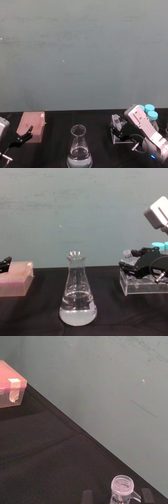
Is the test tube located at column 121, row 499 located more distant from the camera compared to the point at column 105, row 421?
no
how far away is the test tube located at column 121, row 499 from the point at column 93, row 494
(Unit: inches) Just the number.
5.8
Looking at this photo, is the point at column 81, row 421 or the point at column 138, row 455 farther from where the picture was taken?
point at column 81, row 421
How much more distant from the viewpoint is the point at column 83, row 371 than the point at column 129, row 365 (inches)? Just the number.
5.0
